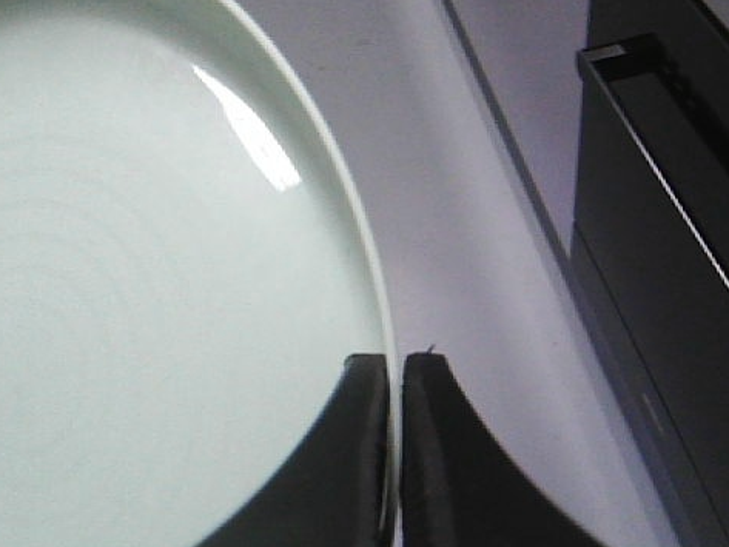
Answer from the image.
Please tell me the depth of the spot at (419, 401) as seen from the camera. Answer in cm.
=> 9.8 cm
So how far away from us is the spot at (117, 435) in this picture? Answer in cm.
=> 16.2 cm
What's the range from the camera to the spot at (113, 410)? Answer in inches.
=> 6.4 in
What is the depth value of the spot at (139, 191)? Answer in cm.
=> 18.0 cm
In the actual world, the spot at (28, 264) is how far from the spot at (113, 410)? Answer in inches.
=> 1.8 in
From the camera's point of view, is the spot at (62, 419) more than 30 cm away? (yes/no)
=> No
